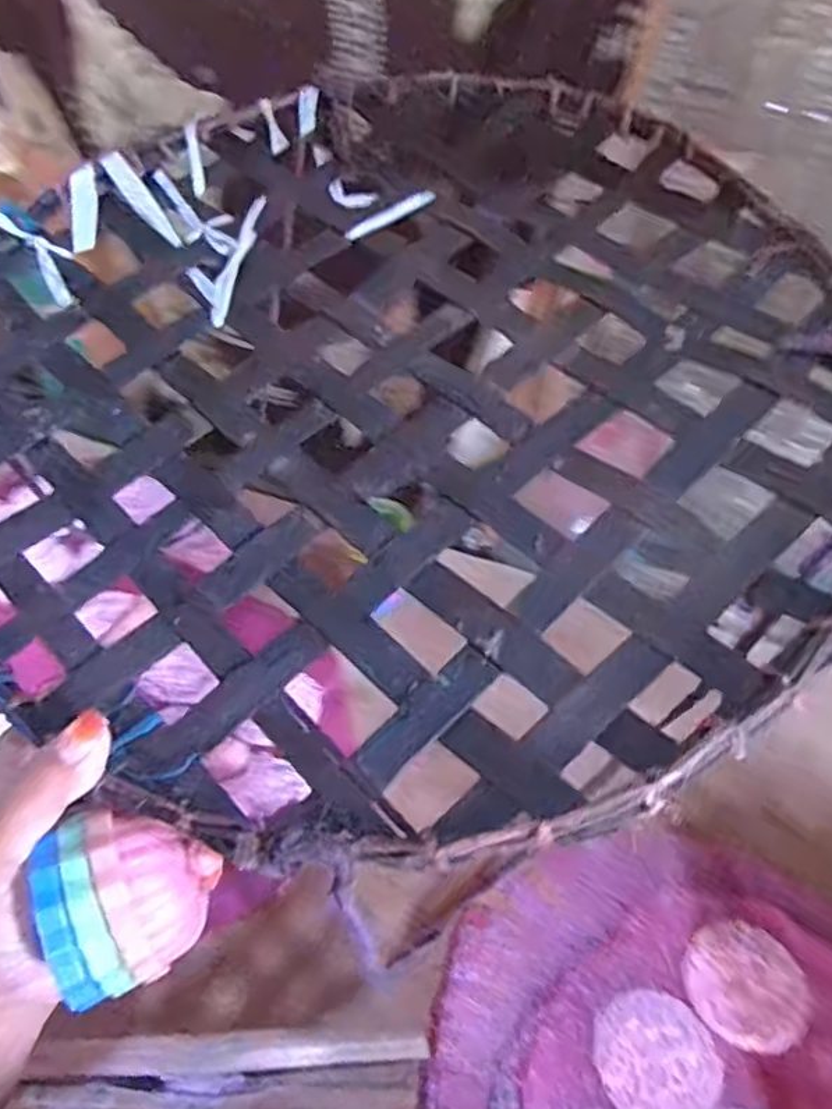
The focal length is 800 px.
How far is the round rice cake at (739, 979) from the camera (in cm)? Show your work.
Endpoints: (743, 920), (743, 1052)
Real size ≈ 9.1 cm
Apparent size = 1052 − 920 = 132 px
Depth = focal length × real size / apparent size = 800 × 9.1 / 132 = 55.2 cm
